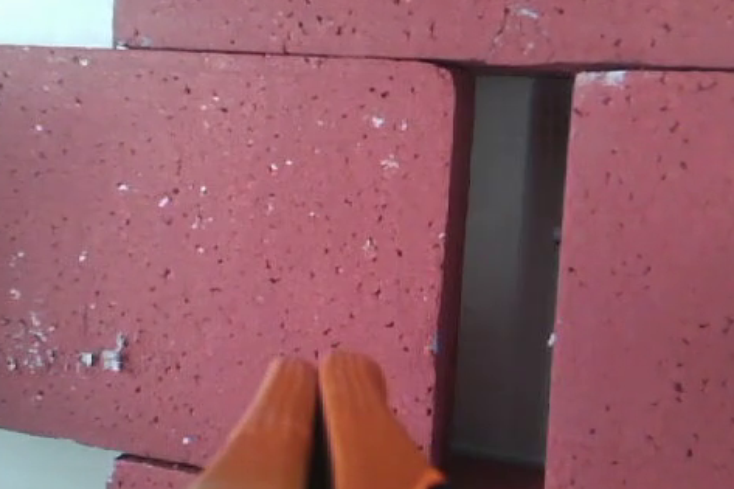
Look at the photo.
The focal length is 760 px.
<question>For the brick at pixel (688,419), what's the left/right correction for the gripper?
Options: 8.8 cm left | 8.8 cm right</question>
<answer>8.8 cm right</answer>
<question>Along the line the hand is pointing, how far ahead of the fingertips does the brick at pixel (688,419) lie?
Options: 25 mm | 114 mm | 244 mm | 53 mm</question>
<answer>53 mm</answer>
